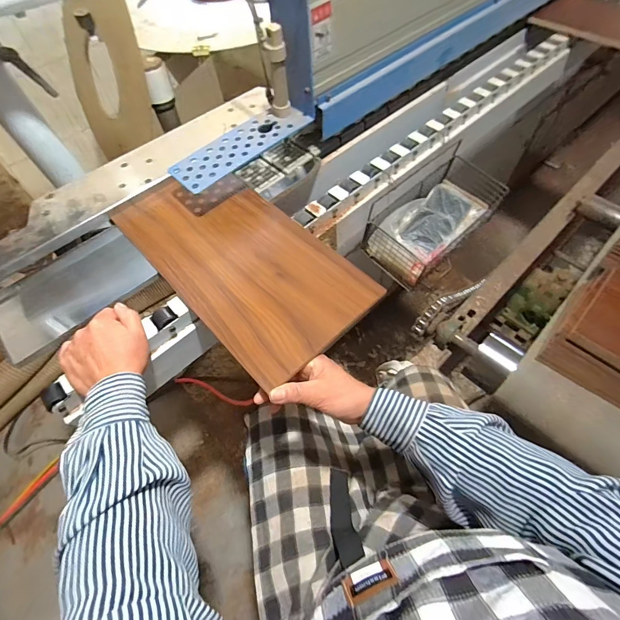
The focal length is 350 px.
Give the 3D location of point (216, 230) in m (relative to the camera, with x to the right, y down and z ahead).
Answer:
(-0.137, -0.116, 0.513)

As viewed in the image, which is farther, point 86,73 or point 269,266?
point 86,73

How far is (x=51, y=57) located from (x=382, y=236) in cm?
196.2

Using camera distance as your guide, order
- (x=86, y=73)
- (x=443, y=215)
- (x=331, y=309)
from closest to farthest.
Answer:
(x=331, y=309) < (x=443, y=215) < (x=86, y=73)

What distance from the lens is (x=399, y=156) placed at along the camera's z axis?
597 mm

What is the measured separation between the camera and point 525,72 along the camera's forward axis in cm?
75.6

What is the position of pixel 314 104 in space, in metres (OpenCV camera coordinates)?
(0.006, -0.314, 0.535)

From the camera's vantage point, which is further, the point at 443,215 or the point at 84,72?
the point at 84,72

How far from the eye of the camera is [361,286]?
1.435 feet

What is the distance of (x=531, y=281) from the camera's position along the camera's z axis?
1.136 m

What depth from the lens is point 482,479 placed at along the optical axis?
364mm

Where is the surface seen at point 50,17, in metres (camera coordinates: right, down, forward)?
(-1.131, -1.277, 1.526)

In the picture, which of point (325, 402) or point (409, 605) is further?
point (325, 402)

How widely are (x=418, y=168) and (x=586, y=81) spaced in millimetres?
1257

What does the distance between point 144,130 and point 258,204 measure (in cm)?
68.8

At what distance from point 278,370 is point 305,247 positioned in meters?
0.178

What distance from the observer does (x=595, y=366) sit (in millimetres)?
576

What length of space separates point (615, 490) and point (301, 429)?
39.2 centimetres

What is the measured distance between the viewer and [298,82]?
518mm

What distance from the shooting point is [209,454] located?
1.265 meters

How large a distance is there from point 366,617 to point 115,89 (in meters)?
1.274

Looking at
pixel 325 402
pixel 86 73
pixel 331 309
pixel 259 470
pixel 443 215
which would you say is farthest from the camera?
pixel 86 73

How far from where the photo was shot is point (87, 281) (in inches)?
32.71
